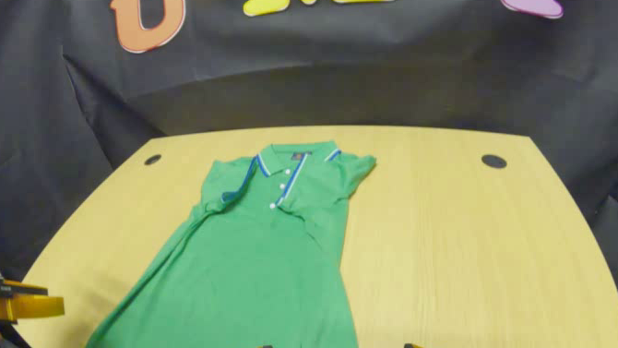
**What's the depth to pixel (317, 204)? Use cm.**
45.1 cm

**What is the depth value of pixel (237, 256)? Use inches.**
15.2 in

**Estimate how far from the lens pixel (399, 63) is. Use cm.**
58.1 cm

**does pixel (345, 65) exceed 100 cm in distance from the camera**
no

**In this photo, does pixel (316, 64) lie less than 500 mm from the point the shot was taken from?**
no

